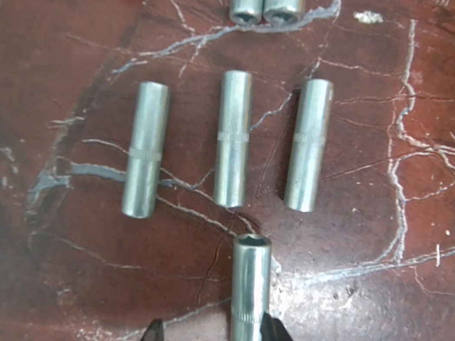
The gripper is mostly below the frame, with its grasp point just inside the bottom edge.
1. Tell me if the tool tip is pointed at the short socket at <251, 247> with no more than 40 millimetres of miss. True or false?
True
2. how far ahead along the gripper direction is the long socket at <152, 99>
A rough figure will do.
Approx. 4 centimetres
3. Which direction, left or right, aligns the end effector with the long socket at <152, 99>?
Left
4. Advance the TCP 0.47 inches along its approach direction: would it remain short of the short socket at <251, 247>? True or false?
True
